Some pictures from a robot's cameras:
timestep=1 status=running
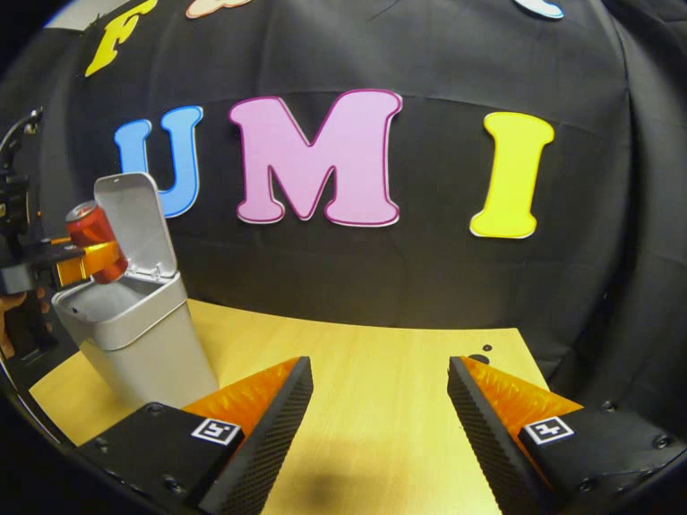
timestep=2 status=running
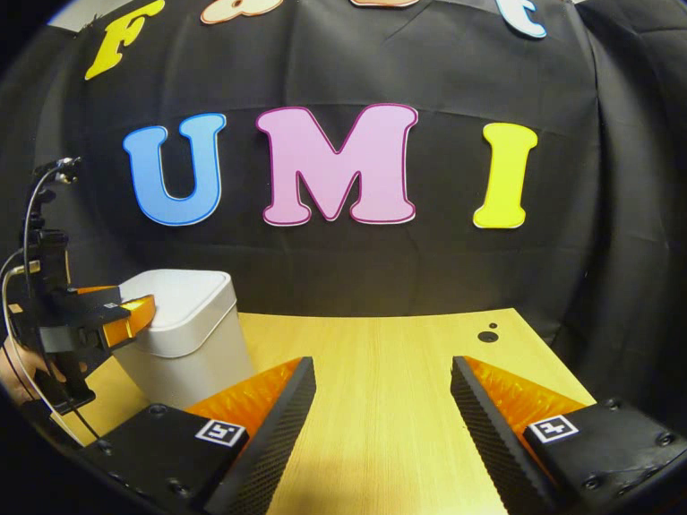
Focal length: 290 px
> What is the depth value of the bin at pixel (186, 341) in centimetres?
About 30.1 cm.
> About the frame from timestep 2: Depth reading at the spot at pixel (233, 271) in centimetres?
About 71.8 cm.
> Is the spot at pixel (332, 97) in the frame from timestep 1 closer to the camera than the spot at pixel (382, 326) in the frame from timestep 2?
Yes.
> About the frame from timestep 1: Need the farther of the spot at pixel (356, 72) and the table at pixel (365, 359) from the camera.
The table at pixel (365, 359).
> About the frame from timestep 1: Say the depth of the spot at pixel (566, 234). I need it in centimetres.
About 50.9 cm.
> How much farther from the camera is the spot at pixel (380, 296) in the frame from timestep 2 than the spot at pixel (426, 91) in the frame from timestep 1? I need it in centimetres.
32.2 cm.
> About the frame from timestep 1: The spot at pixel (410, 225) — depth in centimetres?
About 55.8 cm.
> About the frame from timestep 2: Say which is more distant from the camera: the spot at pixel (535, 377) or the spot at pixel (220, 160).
The spot at pixel (220, 160).
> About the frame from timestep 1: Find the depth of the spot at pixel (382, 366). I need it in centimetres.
About 56.6 cm.
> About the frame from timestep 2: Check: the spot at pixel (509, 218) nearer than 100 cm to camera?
Yes.
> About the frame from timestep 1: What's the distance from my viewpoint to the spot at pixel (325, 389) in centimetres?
About 50.2 cm.
